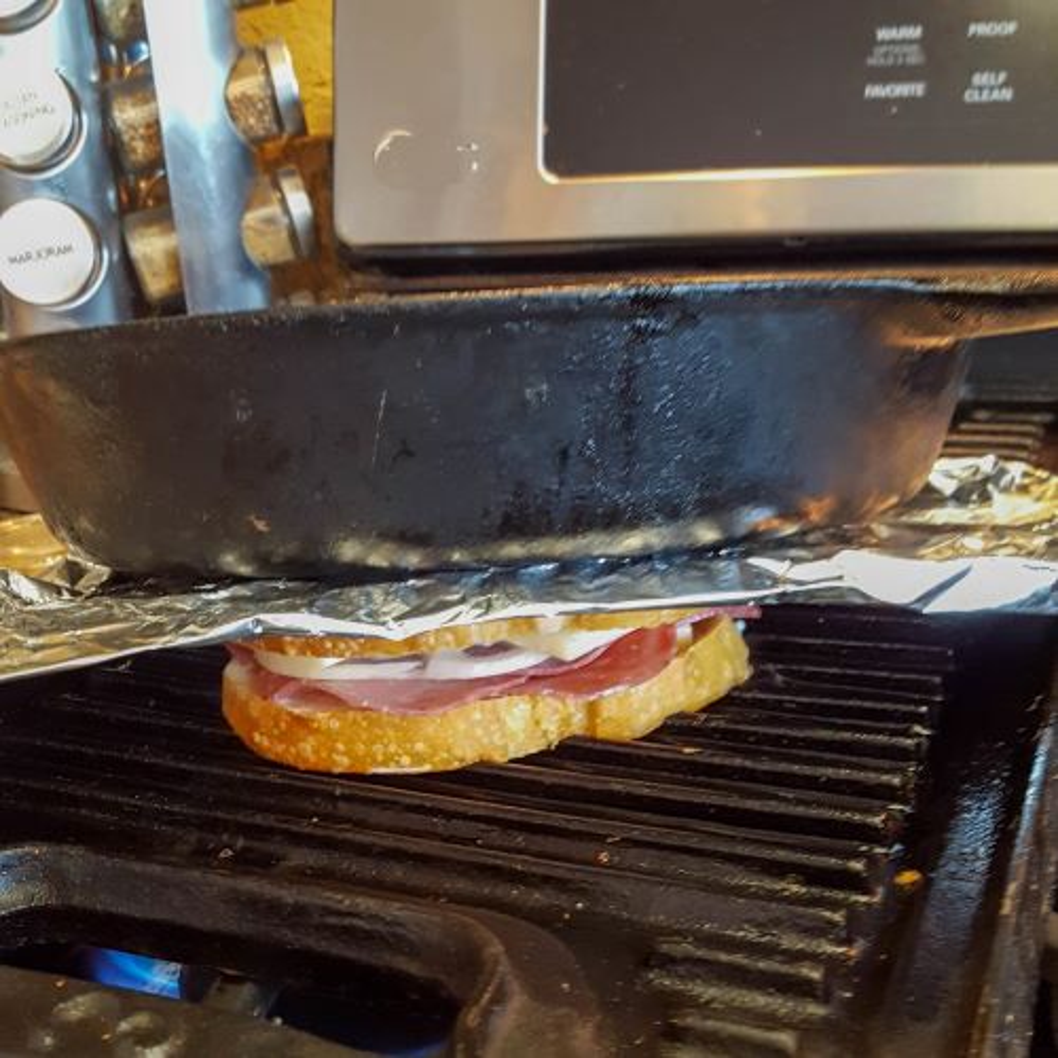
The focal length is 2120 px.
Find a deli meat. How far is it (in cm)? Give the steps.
Position in the image: (453, 695)
Opposite edges: (259, 695), (669, 661)
Span in pixels = √((669 − 259)² + (695 − 661)²) = 411 px
Actual span ≈ 10.7 cm
Depth = focal length × actual span ÷ span in pixels = 2120 × 10.7 ÷ 411 = 55.2 cm
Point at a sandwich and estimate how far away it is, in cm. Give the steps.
Position in the image: (477, 686)
Opposite edges: (227, 716), (748, 661)
Span in pixels = √((748 − 227)² + (716 − 661)²) = 524 px
Actual span ≈ 13.5 cm
Depth = focal length × actual span ÷ span in pixels = 2120 × 13.5 ÷ 524 = 54.6 cm
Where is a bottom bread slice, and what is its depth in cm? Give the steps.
Position in the image: (485, 716)
Opposite edges: (248, 745), (748, 673)
Span in pixels = √((748 − 248)² + (745 − 673)²) = 505 px
Actual span ≈ 13.0 cm
Depth = focal length × actual span ÷ span in pixels = 2120 × 13.0 ÷ 505 = 54.6 cm
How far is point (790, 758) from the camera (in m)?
0.535
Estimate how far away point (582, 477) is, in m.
0.484
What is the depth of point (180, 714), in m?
0.595
